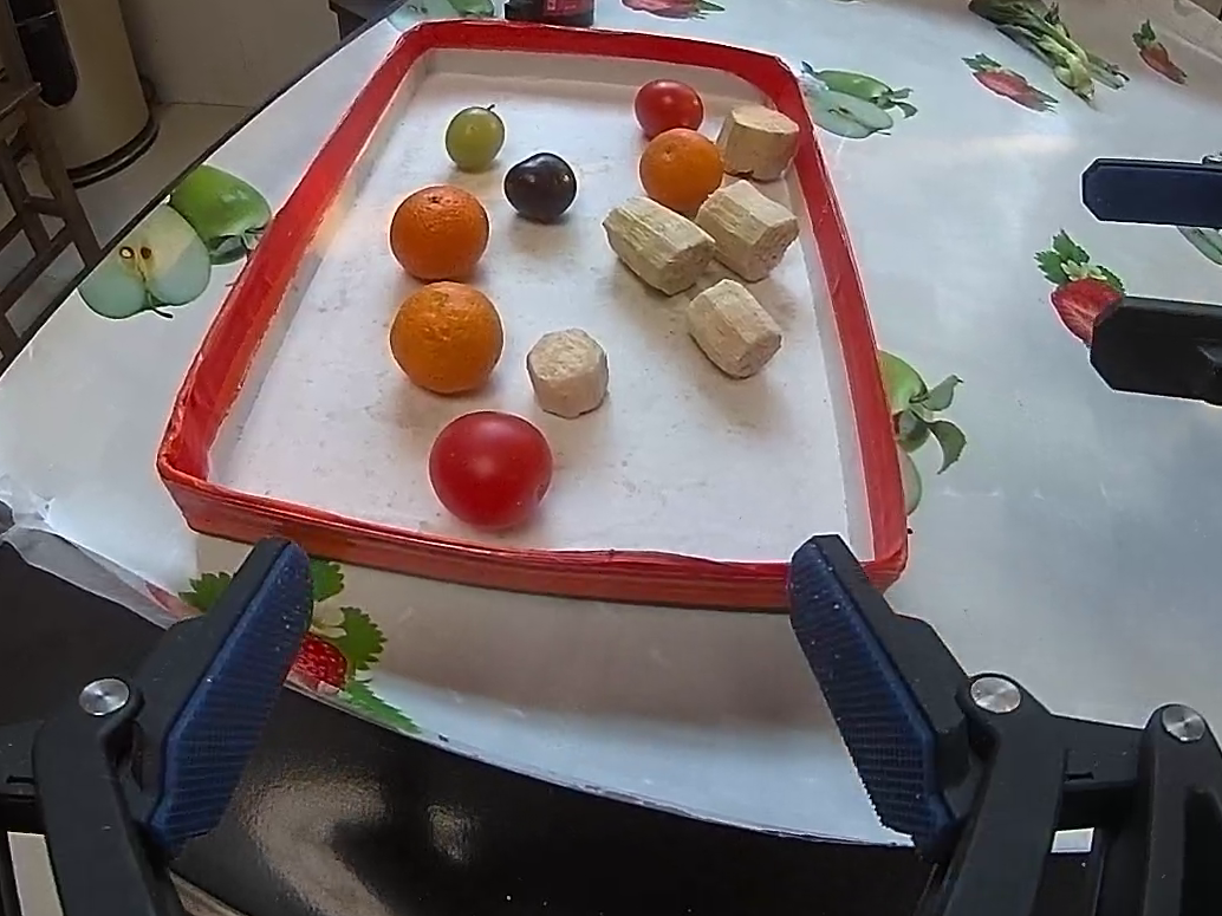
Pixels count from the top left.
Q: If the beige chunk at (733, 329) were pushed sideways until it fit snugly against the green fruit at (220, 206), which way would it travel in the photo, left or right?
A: left
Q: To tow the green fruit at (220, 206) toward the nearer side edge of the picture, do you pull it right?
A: no
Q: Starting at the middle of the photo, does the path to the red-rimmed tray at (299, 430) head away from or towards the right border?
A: away from
